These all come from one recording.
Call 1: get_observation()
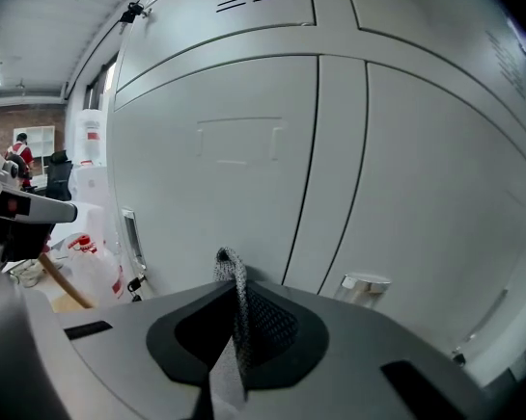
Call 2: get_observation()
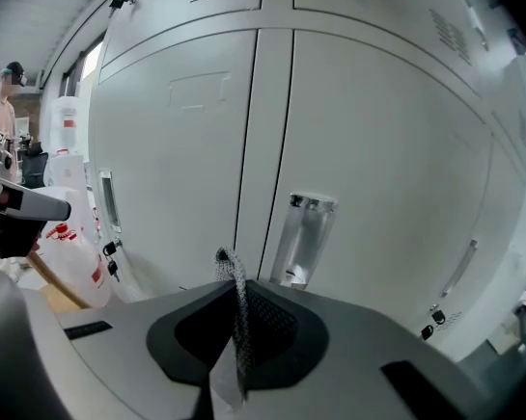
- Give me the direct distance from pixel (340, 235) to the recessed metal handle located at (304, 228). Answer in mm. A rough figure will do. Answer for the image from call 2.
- ~35 millimeters.
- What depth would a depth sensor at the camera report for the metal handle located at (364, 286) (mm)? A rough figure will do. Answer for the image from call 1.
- ~96 millimeters.
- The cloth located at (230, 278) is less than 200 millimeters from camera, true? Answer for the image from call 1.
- Yep.
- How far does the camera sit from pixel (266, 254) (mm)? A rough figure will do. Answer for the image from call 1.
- ~111 millimeters.
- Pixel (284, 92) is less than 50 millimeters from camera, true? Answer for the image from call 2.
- Nope.
